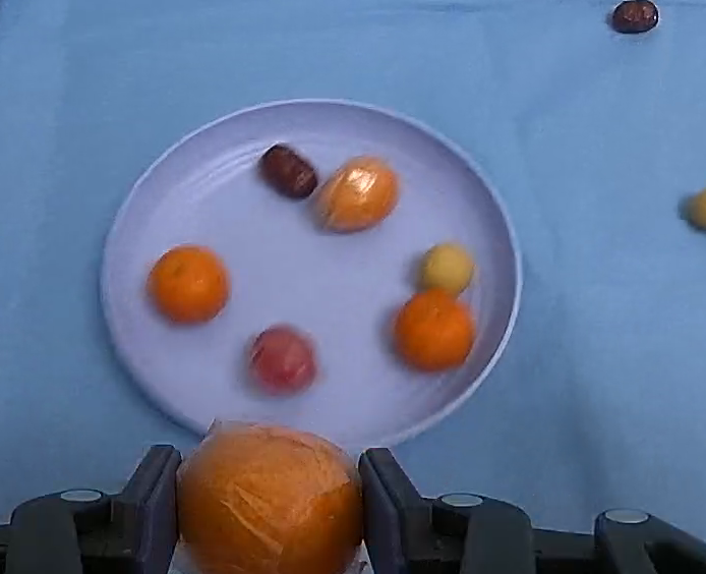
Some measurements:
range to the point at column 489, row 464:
13 in
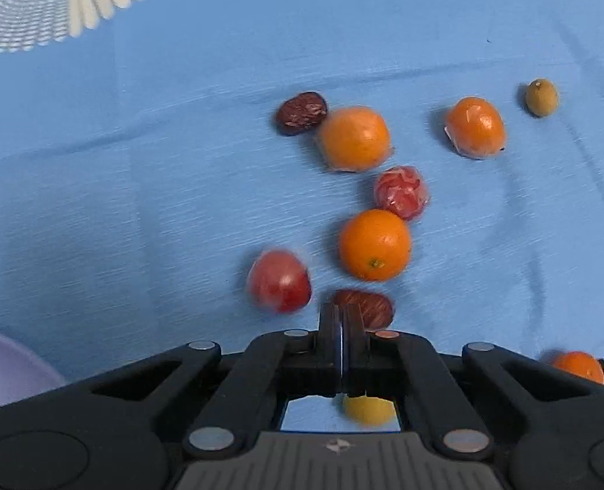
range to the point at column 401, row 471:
2 in
